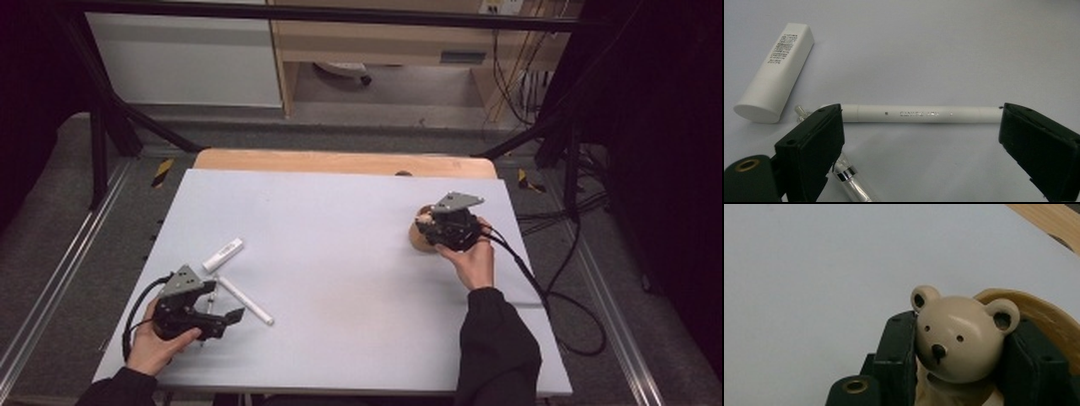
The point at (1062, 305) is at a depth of 227 millimeters.
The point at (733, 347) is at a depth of 181 millimeters.
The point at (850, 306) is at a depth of 206 millimeters.
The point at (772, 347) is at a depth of 184 millimeters.
